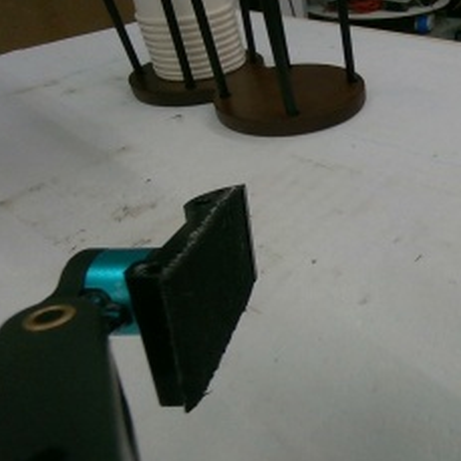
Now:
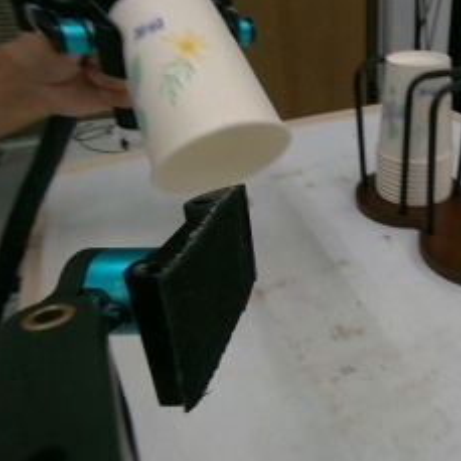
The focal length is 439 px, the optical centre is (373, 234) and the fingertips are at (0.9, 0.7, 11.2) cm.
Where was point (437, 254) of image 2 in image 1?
[237, 112]
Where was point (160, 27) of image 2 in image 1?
out of view
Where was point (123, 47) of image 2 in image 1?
out of view
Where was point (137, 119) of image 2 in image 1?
out of view
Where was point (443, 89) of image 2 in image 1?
out of view
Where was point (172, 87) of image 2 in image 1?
out of view
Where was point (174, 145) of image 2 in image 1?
out of view
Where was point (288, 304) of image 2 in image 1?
[49, 205]
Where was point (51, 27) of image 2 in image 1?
out of view
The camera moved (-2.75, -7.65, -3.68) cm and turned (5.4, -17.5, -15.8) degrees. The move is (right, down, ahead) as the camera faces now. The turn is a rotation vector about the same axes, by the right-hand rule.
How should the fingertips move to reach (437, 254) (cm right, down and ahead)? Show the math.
Match in image 1: (237, 112)
Lens distortion: small
Corrected for the turn = (237, 112) rotated by (-5.4, 17.5, 15.8) degrees = (405, 146)
Shift in y = 146 − 254 = -108 px
Pixels from centre = 146 − 234 = -88 px
Depth = (focal length × move down − pixels from centre × move ahead) ÷ shift = (439 × (-7.65) − (-88) × (-3.68)) ÷ (-108) = (-3358.35 − 323.84) ÷ (-108) = -3682.19 ÷ (-108) = 34.1 cm
Right of the camera = (x − centre x) × depth ÷ focal length = (437 − 373) × 34.1 ÷ 439 = 5.0 cm
Down from the camera = (y − centre y) × depth ÷ focal length = (254 − 234) × 34.1 ÷ 439 = 1.6 cm
From the fingertips = (right, down, depth) − fingertips = (5.0, 1.6, 34.1) − (0.9, 0.7, 11.2) = (4.1, 0.9, 22.9) cm
Between the fingers? no
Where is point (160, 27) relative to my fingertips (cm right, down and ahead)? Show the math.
Match in image 1: out of view, so can't triangulate
Depth by eye ≈ 18.7 cm
Right of the camera ≈ -9.2 cm
Down from the camera ≈ -8.9 cm
From the fingertips = (right, down, depth) − fingertips = (-9.2, -8.9, 18.7) − (0.9, 0.7, 11.2) = (-10.1, -9.6, 7.5) cm
Between the fingers? no
